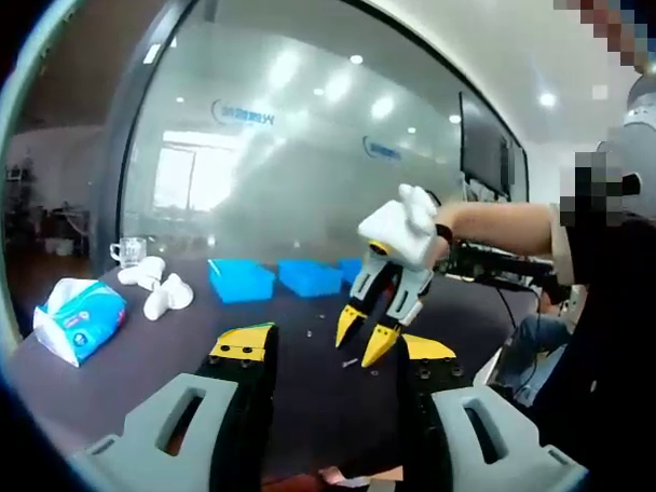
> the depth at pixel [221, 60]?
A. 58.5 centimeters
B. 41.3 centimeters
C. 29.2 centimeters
A.
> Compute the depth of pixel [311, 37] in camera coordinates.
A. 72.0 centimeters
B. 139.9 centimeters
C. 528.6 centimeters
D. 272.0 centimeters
A.
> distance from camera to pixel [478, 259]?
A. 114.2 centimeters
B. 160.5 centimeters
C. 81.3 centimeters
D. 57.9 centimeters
C.
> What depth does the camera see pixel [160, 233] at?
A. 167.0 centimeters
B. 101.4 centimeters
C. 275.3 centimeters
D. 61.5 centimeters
D.
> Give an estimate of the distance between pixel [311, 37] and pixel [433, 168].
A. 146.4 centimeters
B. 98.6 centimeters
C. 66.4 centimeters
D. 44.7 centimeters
B.
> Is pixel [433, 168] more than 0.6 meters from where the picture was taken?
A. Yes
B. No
A.
